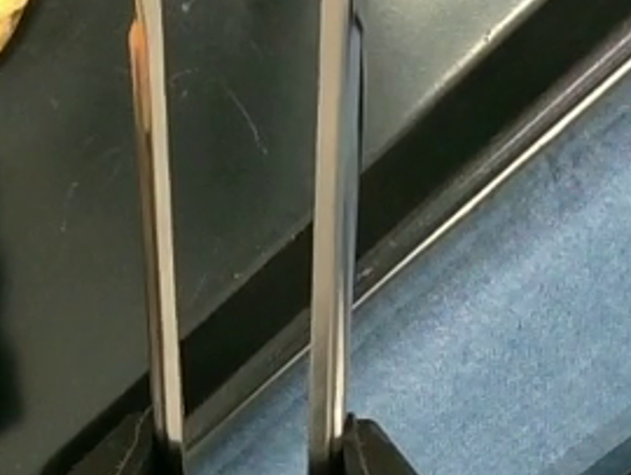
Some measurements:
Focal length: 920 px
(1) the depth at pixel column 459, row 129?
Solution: About 19.5 centimetres
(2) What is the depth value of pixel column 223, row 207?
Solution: About 20.7 centimetres
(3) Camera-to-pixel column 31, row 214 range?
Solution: About 20.8 centimetres
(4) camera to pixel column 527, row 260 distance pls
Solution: About 20.6 centimetres
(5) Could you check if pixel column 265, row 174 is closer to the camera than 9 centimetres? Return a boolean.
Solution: False
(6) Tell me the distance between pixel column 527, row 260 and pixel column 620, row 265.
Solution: About 2.1 centimetres
